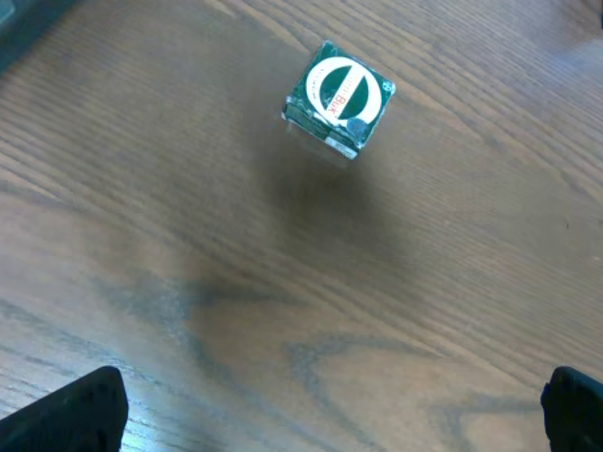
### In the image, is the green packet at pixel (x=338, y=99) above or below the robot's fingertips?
above

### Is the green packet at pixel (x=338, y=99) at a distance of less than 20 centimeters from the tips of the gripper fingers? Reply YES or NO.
NO

